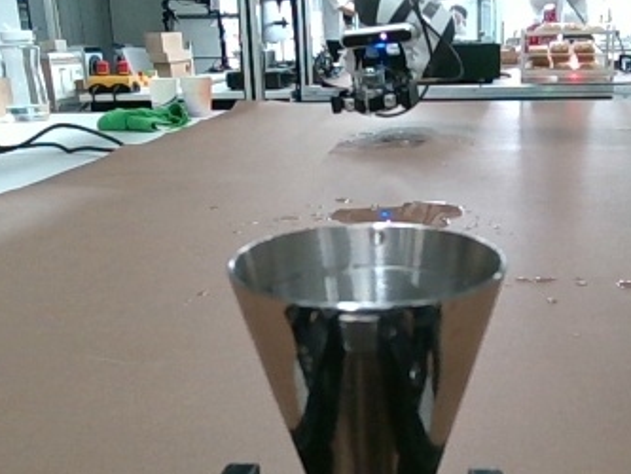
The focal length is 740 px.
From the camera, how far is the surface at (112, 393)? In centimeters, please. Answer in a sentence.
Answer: Measured from the camera, the surface at (112, 393) is 34.7 cm away.
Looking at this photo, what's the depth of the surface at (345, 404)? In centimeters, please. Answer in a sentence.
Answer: Relative to the camera, the surface at (345, 404) sits at a depth of 11.3 cm.
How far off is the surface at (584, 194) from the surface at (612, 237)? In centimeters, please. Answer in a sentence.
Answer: Between the surface at (612, 237) and the surface at (584, 194), the distance is 16.5 cm.
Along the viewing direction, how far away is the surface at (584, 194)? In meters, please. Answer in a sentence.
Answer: In this image, the depth of the surface at (584, 194) is roughly 0.704 m.
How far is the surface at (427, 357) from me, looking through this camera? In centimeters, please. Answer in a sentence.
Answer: The surface at (427, 357) appears at a camera distance of 11.0 cm.
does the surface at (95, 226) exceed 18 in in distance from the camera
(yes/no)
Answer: Yes
